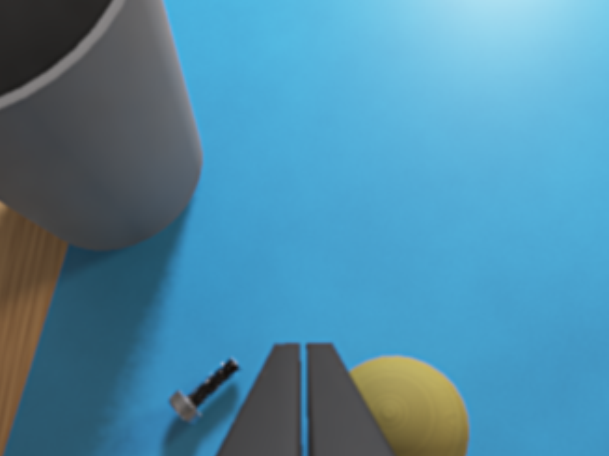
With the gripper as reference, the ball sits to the right.
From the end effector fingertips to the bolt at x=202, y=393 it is 9.7 centimeters.
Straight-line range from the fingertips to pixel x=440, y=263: 11.2 centimeters.
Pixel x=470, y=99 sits 15.6 centimeters from the gripper's fingertips.
